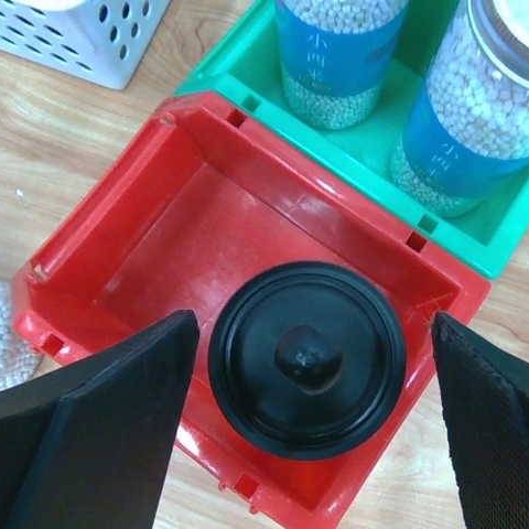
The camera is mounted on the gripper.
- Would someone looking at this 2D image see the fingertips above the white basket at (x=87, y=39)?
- No.
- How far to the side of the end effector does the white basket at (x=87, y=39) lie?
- About 10.9 centimetres to the left, I think.
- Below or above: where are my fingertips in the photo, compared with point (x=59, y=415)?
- In the photo, the fingertips are above point (x=59, y=415).
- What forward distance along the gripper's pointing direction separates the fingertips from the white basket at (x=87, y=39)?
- 14.3 centimetres from the fingertips.
